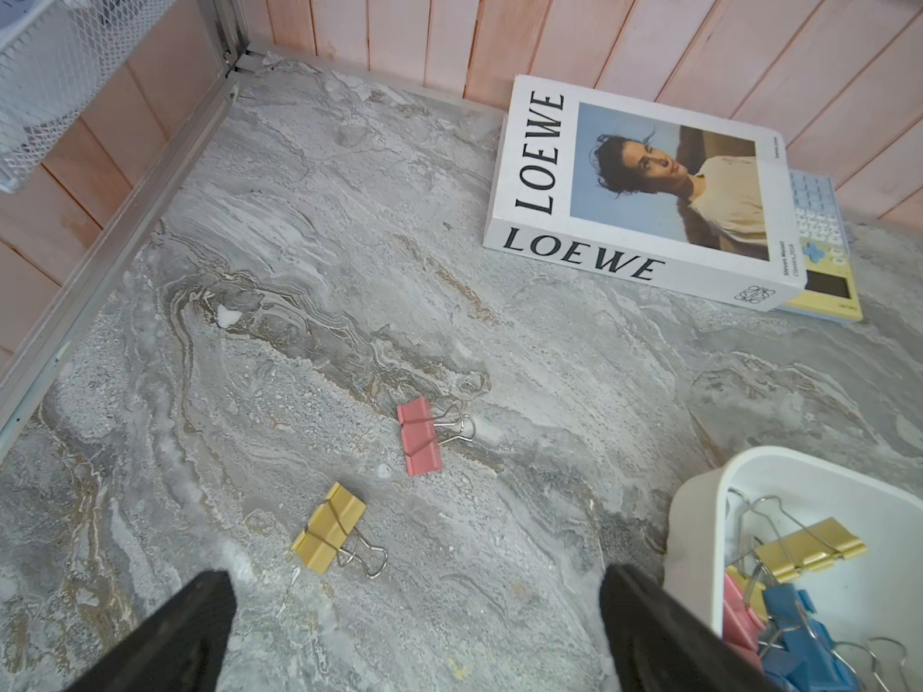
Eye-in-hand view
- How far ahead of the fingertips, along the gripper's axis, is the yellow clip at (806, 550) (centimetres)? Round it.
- 11cm
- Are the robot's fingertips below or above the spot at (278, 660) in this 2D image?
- Above
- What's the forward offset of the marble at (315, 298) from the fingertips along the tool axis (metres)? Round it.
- 0.26m
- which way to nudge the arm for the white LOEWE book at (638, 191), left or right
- Right
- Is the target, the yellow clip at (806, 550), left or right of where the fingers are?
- Right
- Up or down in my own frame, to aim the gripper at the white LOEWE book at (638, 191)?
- Up
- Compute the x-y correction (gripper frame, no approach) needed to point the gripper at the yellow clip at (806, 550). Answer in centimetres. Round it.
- Right by 25cm; down by 13cm
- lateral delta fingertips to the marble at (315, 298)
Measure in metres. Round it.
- Left by 0.09m
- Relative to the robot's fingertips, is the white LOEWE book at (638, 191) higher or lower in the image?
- Higher
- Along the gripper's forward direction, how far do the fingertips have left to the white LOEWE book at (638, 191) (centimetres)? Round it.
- 31cm
